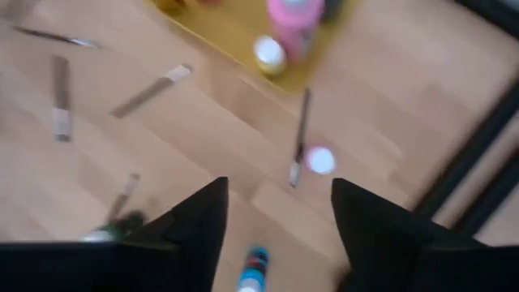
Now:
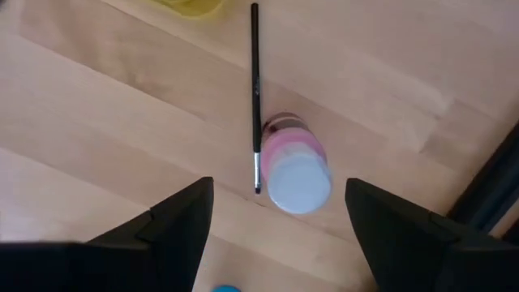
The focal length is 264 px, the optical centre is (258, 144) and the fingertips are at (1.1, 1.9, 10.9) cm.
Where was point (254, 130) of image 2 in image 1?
[296, 150]
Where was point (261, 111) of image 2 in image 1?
[302, 142]
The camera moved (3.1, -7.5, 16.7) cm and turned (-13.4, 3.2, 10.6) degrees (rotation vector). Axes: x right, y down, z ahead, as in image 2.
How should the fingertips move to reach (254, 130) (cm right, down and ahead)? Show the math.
Same point in image 1: (296, 150)
Lens distortion: small
Corrected for the turn = (296, 150) rotated by (13.4, -3.2, -10.6) degrees = (277, 82)
Disparity in y = 82 - 130 = -48 px
Pixels from centre = 82 - 144 = -62 px
Depth = (focal length × move down - pixels from centre × move ahead) / disparity = (264 × (-7.5) - (-62) × 16.7) / (-48) = (-1980 - (-1035.4)) / (-48) = -944.6 / (-48) = 19.7 cm
Right of the camera = (x - centre x) × depth / focal length = (254 - 258) × 19.7 / 264 = -0.3 cm
Down from the camera = (y - centre y) × depth / focal length = (130 - 144) × 19.7 / 264 = -1.0 cm
Offset = (right, down, depth) - fingertips = (-0.3, -1.0, 19.7) - (1.1, 1.9, 10.9) = (-1.4, -2.9, 8.8) cm
Would closing now pinch that exact spot? no
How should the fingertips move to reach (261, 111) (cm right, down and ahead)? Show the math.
Same point in image 1: (302, 142)
Lens distortion: small
Corrected for the turn = (302, 142) rotated by (13.4, -3.2, -10.6) degrees = (281, 73)
Disparity in y = 73 - 111 = -38 px
Pixels from centre = 73 - 144 = -71 px
Depth = (focal length × move down - pixels from centre × move ahead) / disparity = (264 × (-7.5) - (-71) × 16.7) / (-38) = (-1980 - (-1185.7)) / (-38) = -794.3 / (-38) = 20.9 cm
Right of the camera = (x - centre x) × depth / focal length = (261 - 258) × 20.9 / 264 = 0.2 cm
Down from the camera = (y - centre y) × depth / focal length = (111 - 144) × 20.9 / 264 = -2.6 cm
Offset = (right, down, depth) - fingertips = (0.2, -2.6, 20.9) - (1.1, 1.9, 10.9) = (-0.9, -4.5, 10.0) cm
Would closing now pinch that exact spot? no
